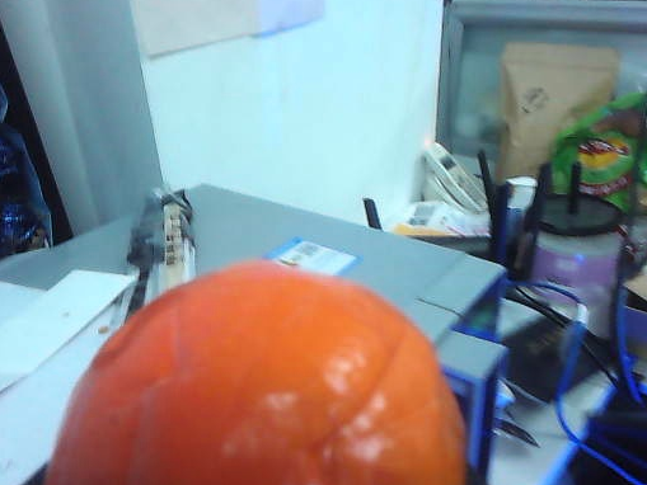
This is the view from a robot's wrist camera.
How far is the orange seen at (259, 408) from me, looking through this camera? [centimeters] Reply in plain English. Along the camera's viewing axis, the orange seen at (259, 408) is 7.6 cm out.
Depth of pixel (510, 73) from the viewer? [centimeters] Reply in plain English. The estimated depth of pixel (510, 73) from the camera is 104.7 cm.
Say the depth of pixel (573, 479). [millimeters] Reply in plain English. Pixel (573, 479) appears at a camera distance of 838 mm.
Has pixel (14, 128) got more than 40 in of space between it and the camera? no
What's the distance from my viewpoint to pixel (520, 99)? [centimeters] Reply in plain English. Relative to the camera, pixel (520, 99) sits at a depth of 102.9 cm.
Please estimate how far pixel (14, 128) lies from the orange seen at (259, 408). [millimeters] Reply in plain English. The orange seen at (259, 408) lies at a distance from pixel (14, 128) of about 627 mm.
